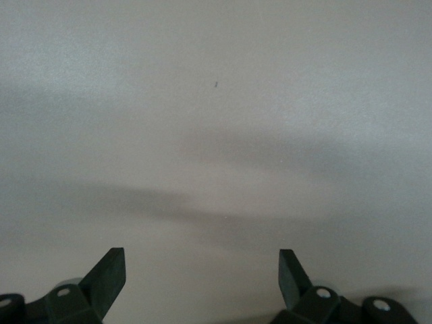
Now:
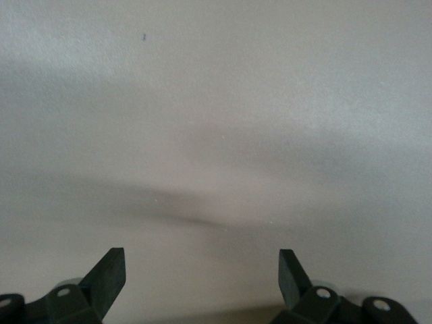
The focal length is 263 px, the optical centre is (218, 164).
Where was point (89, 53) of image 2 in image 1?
[173, 100]
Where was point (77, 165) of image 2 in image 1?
[161, 192]
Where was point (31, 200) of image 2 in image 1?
[123, 223]
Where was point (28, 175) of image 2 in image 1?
[121, 202]
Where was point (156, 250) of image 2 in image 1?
[226, 260]
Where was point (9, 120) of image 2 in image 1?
[107, 158]
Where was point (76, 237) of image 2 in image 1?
[159, 252]
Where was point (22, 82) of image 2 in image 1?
[119, 126]
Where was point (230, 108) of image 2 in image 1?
[287, 137]
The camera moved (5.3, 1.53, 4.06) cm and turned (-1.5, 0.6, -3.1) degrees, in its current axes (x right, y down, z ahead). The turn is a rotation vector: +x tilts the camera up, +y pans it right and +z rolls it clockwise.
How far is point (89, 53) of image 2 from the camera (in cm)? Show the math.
Match in image 1: (173, 100)
Lens distortion: small
Without the rotation = (173, 100) rotated by (1.5, -0.6, 3.1) degrees = (174, 90)
Shift in x = 174 - 89 = 85 px
Pixels from centre = 174 - 218 = -44 px
Depth = (focal length * move right - pixels from centre * move ahead) / shift = (263 * 5.3 - (-44) * 4.06) / 85 = (1393.9 - (-178.64)) / 85 = 1572.54 / 85 = 18.5 cm
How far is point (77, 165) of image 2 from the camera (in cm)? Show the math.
Match in image 1: (161, 192)
Lens distortion: small
Without the rotation = (161, 192) rotated by (1.5, -0.6, 3.1) degrees = (157, 182)
Shift in x = 157 - 77 = 80 px
Pixels from centre = 157 - 218 = -61 px
Depth = (focal length * move right - pixels from centre * move ahead) / shift = (263 * 5.3 - (-61) * 4.06) / 80 = (1393.9 - (-247.66)) / 80 = 1641.56 / 80 = 20.5 cm
